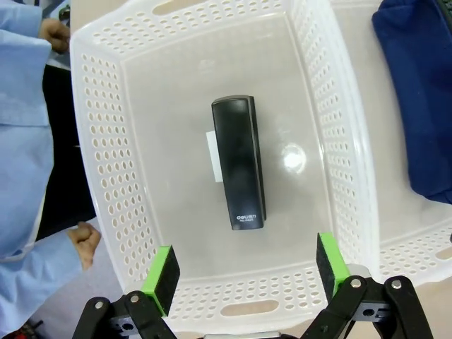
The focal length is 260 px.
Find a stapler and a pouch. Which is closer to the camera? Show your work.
Stapler: pixel (239, 171), depth ~ 20.1 cm
Pouch: pixel (420, 92), depth ~ 18.0 cm
Depths: 18.0 < 20.1
Closer: pouch
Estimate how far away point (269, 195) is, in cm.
24.6
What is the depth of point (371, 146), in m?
0.226
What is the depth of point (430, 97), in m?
0.170
